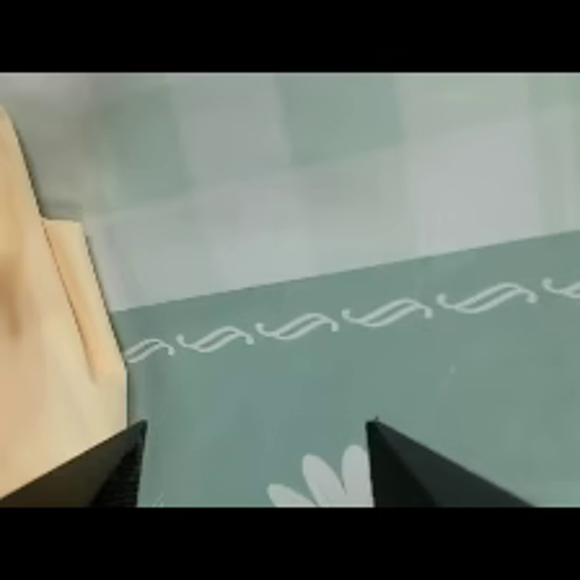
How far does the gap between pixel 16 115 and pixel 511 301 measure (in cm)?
20.6

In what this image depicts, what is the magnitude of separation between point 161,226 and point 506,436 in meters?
0.159

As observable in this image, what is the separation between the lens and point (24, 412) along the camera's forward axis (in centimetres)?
28.4

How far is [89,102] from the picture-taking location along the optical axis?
0.233 meters

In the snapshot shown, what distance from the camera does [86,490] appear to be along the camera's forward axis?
14.2 centimetres

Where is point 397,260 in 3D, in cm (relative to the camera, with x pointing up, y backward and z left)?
(2.4, -22.2, -5.5)

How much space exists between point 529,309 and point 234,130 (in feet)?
0.416

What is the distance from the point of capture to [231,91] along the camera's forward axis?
0.218m

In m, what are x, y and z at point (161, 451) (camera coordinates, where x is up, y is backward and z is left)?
(-0.059, -0.273, 0.041)

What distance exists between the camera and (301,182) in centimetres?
22.2

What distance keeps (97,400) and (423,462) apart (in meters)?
0.163

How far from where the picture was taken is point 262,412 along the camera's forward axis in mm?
255

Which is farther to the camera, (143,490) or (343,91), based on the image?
(143,490)

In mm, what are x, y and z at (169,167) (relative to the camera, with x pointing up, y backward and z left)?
(61, -233, 32)

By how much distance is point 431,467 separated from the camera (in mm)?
156

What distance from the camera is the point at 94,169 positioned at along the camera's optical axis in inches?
9.47

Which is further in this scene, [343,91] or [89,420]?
[89,420]

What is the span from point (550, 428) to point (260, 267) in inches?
4.99

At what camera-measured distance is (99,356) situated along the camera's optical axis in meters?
0.266
